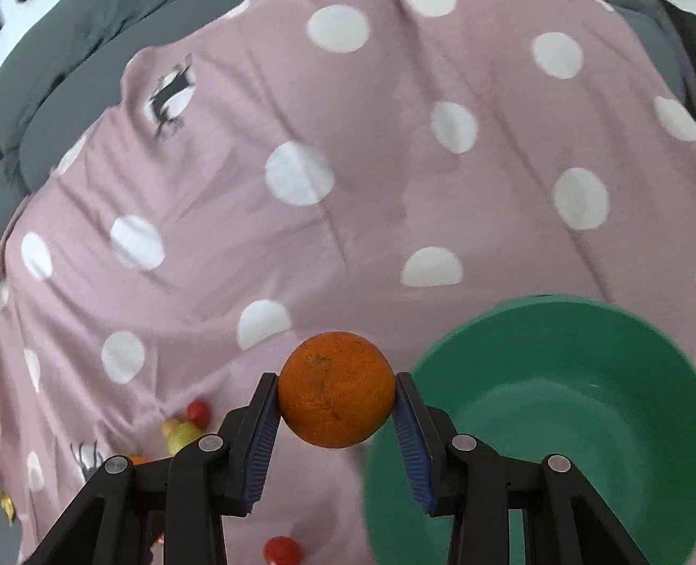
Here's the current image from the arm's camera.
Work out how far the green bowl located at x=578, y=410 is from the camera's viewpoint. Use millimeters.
183 mm

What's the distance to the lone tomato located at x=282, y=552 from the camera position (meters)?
0.167 m

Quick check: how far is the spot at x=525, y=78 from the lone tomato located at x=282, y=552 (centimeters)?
51.5 cm

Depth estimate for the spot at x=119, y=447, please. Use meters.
0.285 m

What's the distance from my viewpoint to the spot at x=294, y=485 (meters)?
0.227 m

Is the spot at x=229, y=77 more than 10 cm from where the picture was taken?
yes

